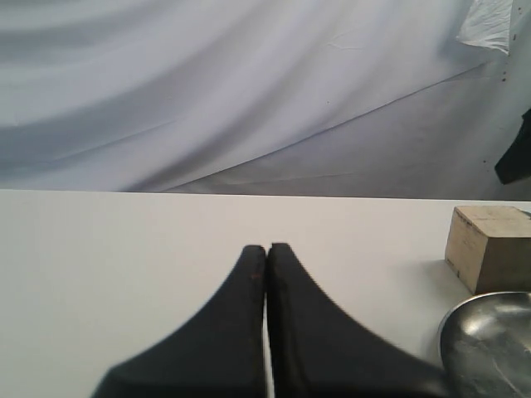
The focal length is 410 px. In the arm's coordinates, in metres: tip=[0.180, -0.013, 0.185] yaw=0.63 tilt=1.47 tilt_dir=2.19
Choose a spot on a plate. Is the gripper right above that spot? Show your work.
Plate: pixel (490, 349)
Spot straight below the gripper: below the image
Offset right in the image: about 0.211 m
Offset up in the image: about 0.172 m
Image right, in the arm's axes = (cos(yaw), sin(yaw)) = (cos(0.63), sin(0.63)) = (0.808, 0.589)
Image up, in the arm's axes = (-sin(yaw), cos(yaw)) = (-0.589, 0.808)
Move = offset right * image right + offset up * image up = 0.211 * (0.808, 0.589) + 0.172 * (-0.589, 0.808) = (0.069, 0.263) m
New position = tip + move = (0.180, -0.013) + (0.069, 0.263) = (0.249, 0.250) m
Distance to move = sqrt(0.069^2 + 0.263^2) = 0.272 m
Lined up (within 0.02 m)? 0.272 >= 0.02, so no
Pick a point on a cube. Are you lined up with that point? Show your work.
Cube: pixel (490, 249)
Spot straight below the gripper: below the image
Offset right in the image: about 0.236 m
Offset up in the image: about 0.251 m
Image right, in the arm's axes = (cos(yaw), sin(yaw)) = (cos(0.63), sin(0.63)) = (0.808, 0.589)
Image up, in the arm's axes = (-sin(yaw), cos(yaw)) = (-0.589, 0.808)
Move = offset right * image right + offset up * image up = 0.236 * (0.808, 0.589) + 0.251 * (-0.589, 0.808) = (0.043, 0.342) m
New position = tip + move = (0.180, -0.013) + (0.043, 0.342) = (0.223, 0.329) m
Distance to move = sqrt(0.043^2 + 0.342^2) = 0.345 m
Lined up (within 0.02 m)? 0.345 >= 0.02, so no
